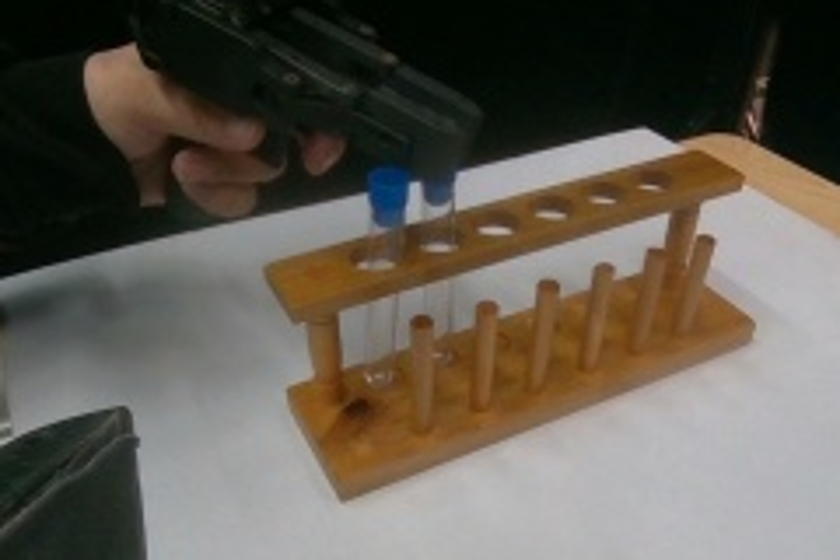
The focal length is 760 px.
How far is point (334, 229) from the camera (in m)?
0.509
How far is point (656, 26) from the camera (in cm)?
142.7
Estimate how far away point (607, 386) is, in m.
0.372
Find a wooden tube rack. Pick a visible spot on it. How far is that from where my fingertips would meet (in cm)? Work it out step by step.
Where the fingertips would meet: pixel (493, 439), depth: about 11.2 cm
Wooden tube rack: pixel (642, 348), depth: about 38.0 cm
Ahead = object depth - fingertip depth = 38.0 - 11.2 = 26.8 cm
Right of the fingertips: about 9.6 cm
Down from the fingertips: about -3.0 cm
Straight-line distance = sqrt(ahead^2 + right^2 + down^2) = sqrt(26.8^2 + 9.6^2 + (-3.0)^2) = 28.6 cm
